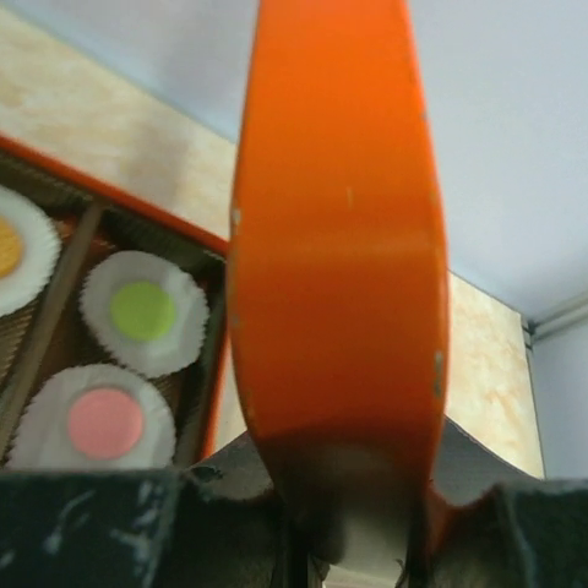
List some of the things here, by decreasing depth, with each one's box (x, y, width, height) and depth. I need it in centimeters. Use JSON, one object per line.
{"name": "green round candy", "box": [109, 281, 67, 61], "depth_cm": 37.7}
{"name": "pink round candy", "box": [67, 388, 78, 73], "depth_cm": 32.8}

